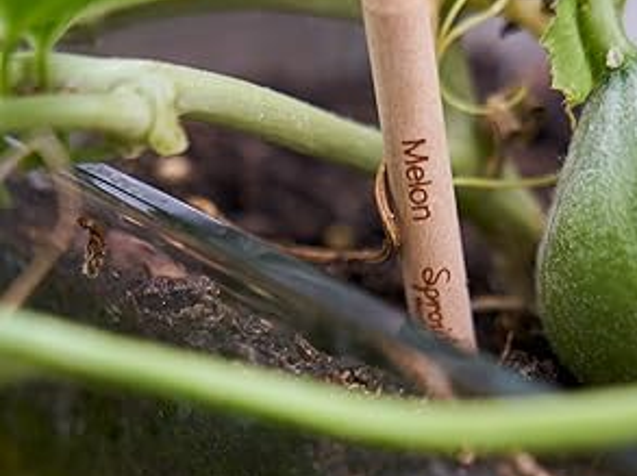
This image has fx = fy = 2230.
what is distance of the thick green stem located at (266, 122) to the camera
~25.1 cm.

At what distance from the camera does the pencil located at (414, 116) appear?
~23.7 cm.

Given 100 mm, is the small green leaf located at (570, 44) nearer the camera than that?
No.

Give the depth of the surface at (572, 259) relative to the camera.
~23.9 cm.

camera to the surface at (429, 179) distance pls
~23.9 cm.

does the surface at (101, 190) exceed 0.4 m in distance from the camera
No.

